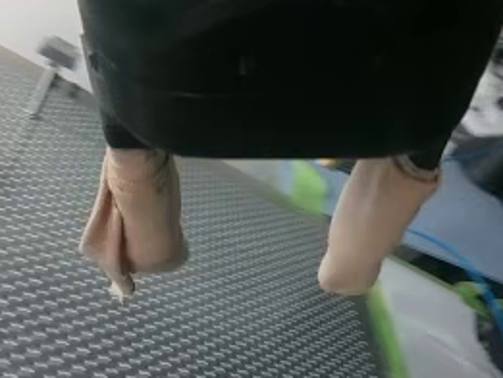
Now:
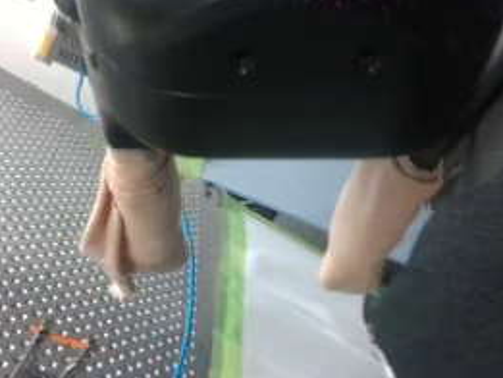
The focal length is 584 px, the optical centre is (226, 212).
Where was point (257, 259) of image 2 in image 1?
[393, 295]
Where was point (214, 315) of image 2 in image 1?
[386, 356]
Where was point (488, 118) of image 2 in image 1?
out of view
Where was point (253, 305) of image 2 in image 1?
[407, 341]
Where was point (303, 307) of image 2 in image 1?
[442, 337]
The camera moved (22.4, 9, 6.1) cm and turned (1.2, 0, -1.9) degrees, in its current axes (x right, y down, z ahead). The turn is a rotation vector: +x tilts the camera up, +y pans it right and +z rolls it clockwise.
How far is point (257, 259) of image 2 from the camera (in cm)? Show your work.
Same point in image 1: (393, 295)
Lens distortion: small
With the camera's turn undone = (393, 295) rotated by (-1.2, 0, 1.9) degrees = (390, 313)
Parallax in x = 390 - 257 = 133 px
Pixels from centre = 390 - 226 = 164 px
Depth = (focal length × move right - pixels from centre × move ahead) / parallax = (584 × 22.4 - 164 × 6.1) / 133 = (13081.6 - 1000.4) / 133 = 12081.2 / 133 = 90.8 cm
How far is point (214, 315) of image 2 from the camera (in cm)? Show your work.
Same point in image 1: (386, 356)
Lens distortion: small
With the camera's turn undone = (386, 356) rotated by (-1.2, 0, 1.9) degrees = (382, 374)
Parallax in x = 382 - 214 = 168 px
Pixels from centre = 382 - 226 = 156 px
Depth = (focal length × move right - pixels from centre × move ahead) / parallax = (584 × 22.4 - 156 × 6.1) / 168 = (13081.6 - 951.6) / 168 = 12130 / 168 = 72.2 cm
